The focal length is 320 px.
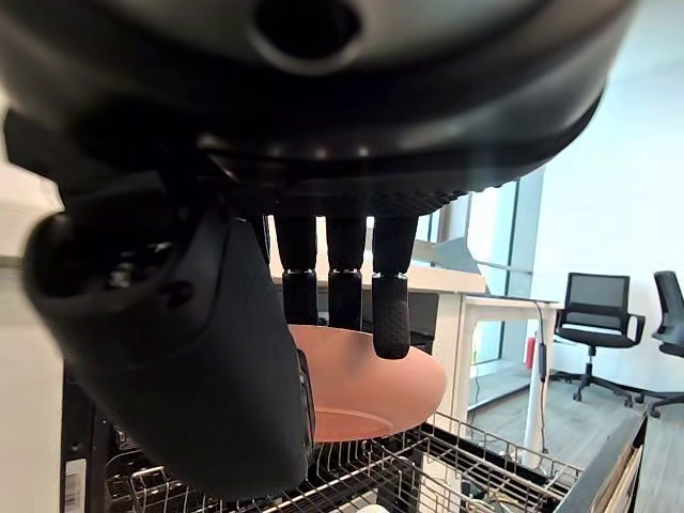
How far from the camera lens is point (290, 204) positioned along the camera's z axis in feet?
0.24

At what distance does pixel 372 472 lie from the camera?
525 mm

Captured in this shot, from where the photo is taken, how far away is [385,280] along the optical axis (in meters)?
0.13

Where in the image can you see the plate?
[373, 391]

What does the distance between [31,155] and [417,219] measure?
103 millimetres

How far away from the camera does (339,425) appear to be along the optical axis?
133mm

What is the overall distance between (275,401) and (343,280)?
0.253 feet

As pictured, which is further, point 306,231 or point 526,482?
point 526,482

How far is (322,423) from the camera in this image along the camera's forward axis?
131mm

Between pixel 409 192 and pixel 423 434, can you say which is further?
pixel 423 434

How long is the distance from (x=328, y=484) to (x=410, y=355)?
0.43 m

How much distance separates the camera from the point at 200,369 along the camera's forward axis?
0.05 metres

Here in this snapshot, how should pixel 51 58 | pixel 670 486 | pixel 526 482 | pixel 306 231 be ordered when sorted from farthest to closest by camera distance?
pixel 670 486, pixel 526 482, pixel 306 231, pixel 51 58

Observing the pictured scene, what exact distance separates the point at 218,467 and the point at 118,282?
0.04 meters

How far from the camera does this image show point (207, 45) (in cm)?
4.0

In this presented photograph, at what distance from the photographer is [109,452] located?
31.3cm

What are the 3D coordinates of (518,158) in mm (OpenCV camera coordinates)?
(34, -21, 61)

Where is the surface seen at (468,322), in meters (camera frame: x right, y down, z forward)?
(0.278, 0.117, 0.703)
